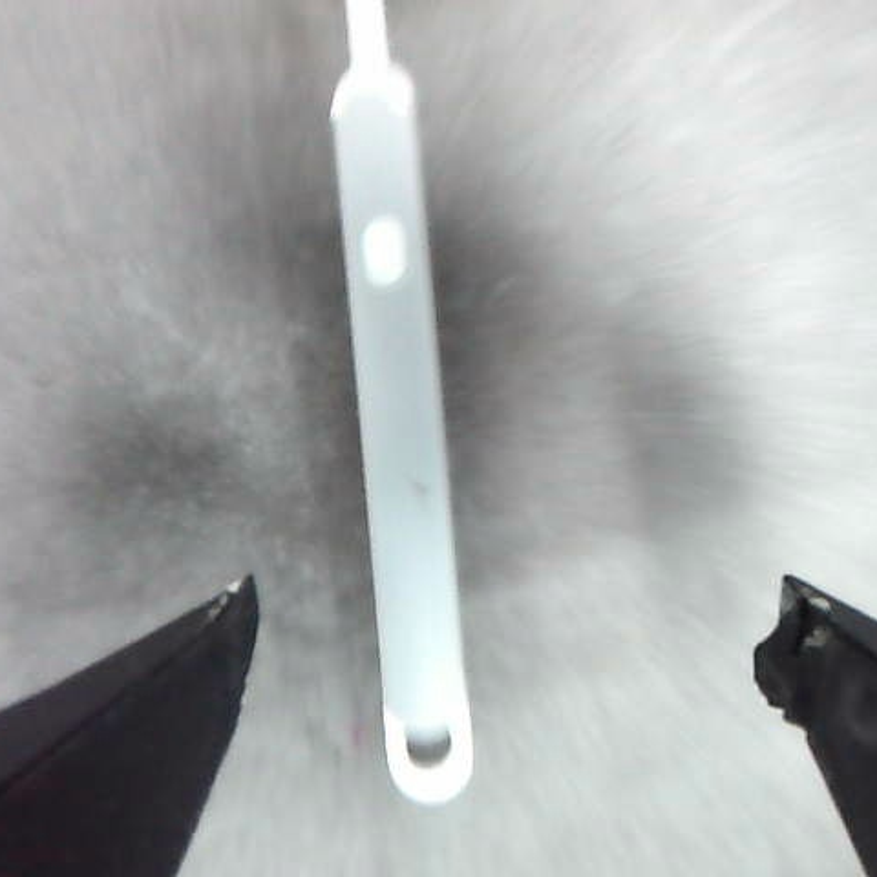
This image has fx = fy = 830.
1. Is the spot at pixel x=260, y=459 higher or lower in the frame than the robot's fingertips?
higher
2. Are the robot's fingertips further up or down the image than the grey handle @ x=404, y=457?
down
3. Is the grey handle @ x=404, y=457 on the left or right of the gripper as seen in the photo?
left
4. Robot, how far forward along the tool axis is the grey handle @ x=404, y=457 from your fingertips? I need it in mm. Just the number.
61
